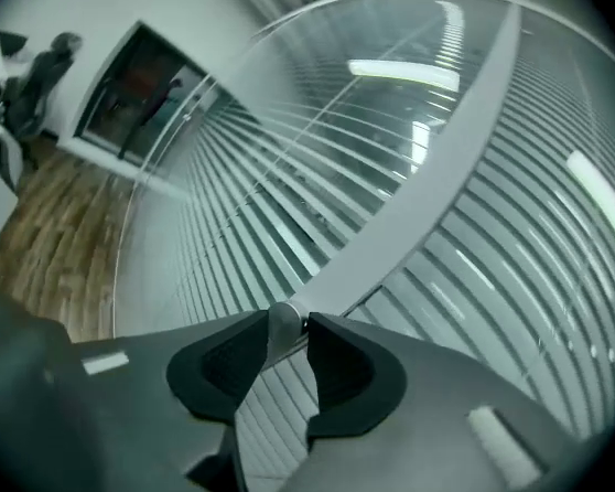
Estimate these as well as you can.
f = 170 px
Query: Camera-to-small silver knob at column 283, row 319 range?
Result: Roughly 0.116 meters.
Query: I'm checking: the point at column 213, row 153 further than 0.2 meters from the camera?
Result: Yes.
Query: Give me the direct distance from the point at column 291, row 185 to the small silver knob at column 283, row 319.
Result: Roughly 0.160 meters.
